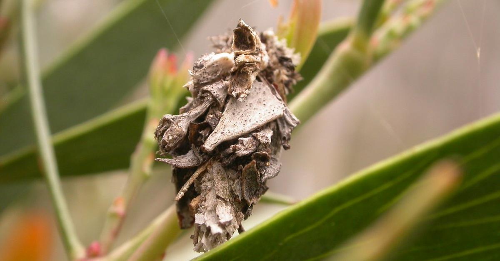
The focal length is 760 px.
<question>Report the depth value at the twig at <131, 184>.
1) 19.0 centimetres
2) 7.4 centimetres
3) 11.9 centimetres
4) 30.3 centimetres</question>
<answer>2)</answer>
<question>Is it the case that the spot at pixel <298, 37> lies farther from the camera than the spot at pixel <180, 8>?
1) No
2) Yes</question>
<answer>1)</answer>
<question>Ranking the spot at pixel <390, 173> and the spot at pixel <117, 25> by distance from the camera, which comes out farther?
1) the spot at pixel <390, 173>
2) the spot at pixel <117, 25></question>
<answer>2)</answer>
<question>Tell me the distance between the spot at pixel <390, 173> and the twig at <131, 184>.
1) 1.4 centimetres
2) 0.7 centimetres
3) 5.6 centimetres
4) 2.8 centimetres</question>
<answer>4)</answer>
